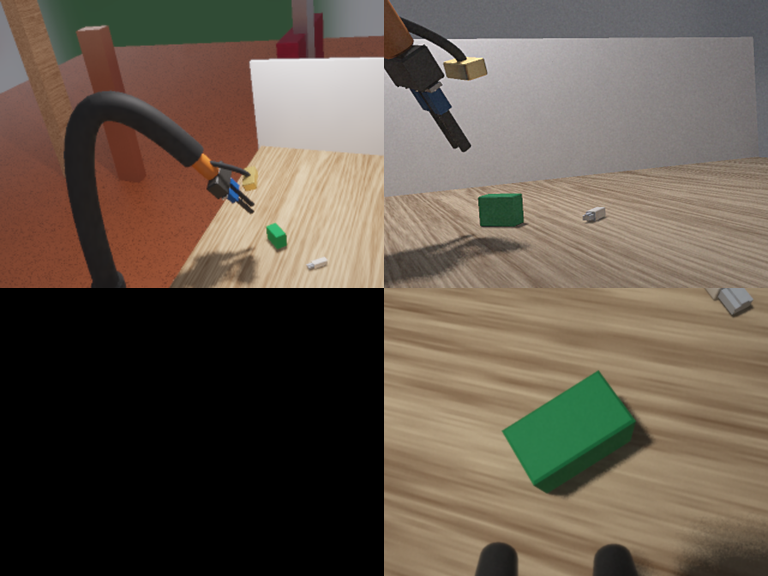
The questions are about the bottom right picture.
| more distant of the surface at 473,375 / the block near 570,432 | surface at 473,375 |
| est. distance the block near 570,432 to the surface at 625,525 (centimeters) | 7 |
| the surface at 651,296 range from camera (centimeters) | 24 |
